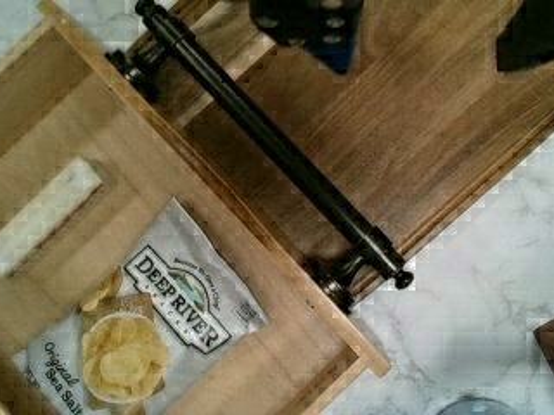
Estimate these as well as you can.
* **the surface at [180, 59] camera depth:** 422 millimetres
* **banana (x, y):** Not visible
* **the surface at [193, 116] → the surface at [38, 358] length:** 236 millimetres
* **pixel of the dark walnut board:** [430, 130]
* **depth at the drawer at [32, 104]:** 472 millimetres
